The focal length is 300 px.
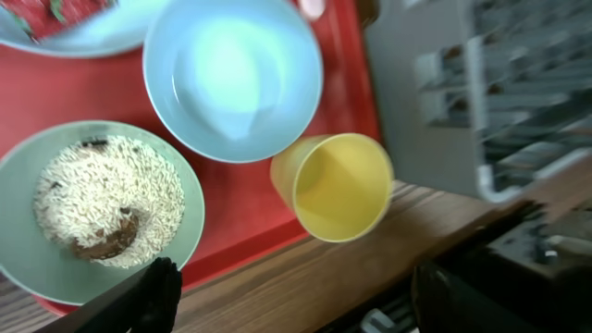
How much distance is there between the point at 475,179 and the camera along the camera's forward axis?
234 mm

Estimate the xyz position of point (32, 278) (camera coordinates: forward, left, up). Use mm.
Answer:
(178, 158, -67)

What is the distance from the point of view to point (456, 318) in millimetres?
70

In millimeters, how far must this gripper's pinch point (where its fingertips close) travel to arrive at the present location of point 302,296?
231

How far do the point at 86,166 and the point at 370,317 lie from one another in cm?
30.1

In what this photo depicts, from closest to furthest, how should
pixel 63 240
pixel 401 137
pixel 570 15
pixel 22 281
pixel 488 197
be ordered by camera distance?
pixel 22 281, pixel 63 240, pixel 488 197, pixel 401 137, pixel 570 15

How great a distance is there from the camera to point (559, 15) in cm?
34.1

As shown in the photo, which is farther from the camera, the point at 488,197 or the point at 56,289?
the point at 488,197

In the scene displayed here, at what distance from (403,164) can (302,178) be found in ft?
0.35

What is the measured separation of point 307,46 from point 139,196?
164mm

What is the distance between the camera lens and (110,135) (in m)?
0.21

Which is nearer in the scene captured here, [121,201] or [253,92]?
[121,201]

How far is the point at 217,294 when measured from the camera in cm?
27.0

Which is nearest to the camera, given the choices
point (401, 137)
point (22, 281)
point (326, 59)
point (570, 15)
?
point (22, 281)

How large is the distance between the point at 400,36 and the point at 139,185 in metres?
0.24

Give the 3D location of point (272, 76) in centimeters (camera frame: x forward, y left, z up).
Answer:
(24.7, 2.0, 7.5)

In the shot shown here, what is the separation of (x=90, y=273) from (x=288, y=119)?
0.577ft

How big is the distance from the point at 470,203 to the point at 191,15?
1.211ft

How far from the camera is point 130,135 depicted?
0.21 metres

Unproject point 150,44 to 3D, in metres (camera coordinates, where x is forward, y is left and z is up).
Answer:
(0.176, 0.087, 0.073)

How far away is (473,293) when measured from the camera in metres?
0.07

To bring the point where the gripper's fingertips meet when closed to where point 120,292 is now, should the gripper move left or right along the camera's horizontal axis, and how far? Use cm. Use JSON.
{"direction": "left", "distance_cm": 4.0}

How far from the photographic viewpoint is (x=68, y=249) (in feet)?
0.66

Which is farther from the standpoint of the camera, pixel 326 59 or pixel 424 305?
pixel 326 59

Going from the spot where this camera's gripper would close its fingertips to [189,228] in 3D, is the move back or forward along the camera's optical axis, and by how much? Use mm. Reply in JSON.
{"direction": "forward", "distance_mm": 120}

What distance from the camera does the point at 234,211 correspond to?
0.26 metres

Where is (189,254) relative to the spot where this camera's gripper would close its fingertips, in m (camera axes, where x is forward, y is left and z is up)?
(0.107, 0.072, -0.025)
